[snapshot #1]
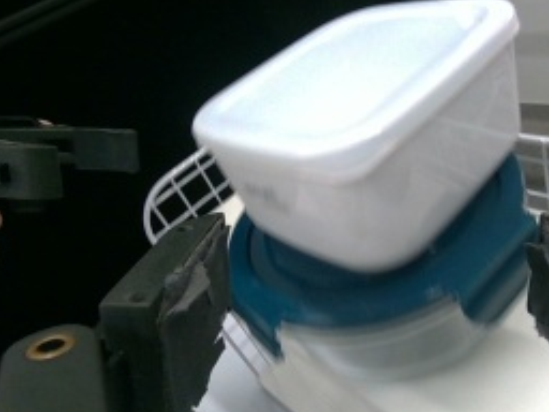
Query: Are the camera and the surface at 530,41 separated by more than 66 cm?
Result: yes
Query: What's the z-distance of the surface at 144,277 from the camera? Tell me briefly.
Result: Roughly 7.8 cm from the viewpoint.
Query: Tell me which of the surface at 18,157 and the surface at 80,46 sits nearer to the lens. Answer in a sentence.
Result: The surface at 18,157 is closest.
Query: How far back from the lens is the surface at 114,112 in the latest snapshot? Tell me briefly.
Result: About 121.7 cm.
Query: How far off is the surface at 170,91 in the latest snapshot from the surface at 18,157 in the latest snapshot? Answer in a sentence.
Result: It comes to 111.0 cm.
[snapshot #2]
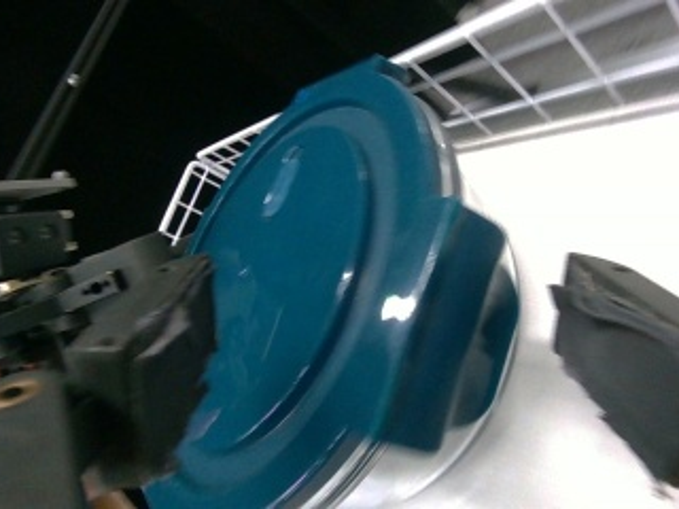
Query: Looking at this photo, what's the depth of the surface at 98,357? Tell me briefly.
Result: Estimated at 6.7 cm.
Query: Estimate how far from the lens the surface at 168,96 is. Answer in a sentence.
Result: It's about 116.6 cm away.
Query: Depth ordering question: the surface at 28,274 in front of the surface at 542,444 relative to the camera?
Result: yes
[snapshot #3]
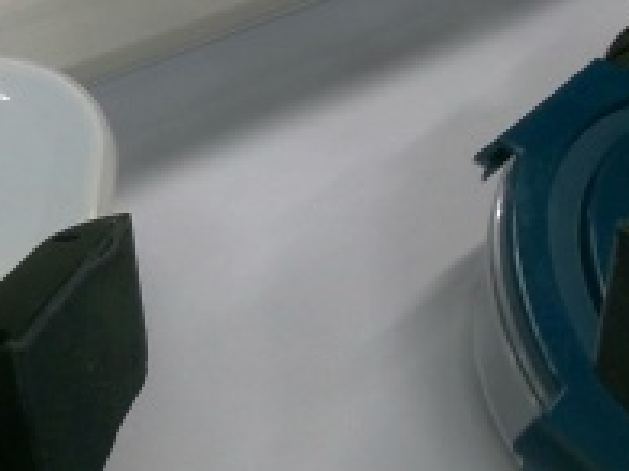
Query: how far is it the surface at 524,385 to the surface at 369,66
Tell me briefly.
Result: approx 17.1 cm
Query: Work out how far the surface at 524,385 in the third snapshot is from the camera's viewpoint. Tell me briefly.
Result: Roughly 15.2 cm from the viewpoint.
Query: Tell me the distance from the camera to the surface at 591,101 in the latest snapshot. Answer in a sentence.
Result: It's 19.4 cm away.
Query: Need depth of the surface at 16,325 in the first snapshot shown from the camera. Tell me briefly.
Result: Maybe 119.2 cm.
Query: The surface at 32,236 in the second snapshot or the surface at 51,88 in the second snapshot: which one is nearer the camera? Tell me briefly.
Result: Should be the surface at 32,236 in the second snapshot.
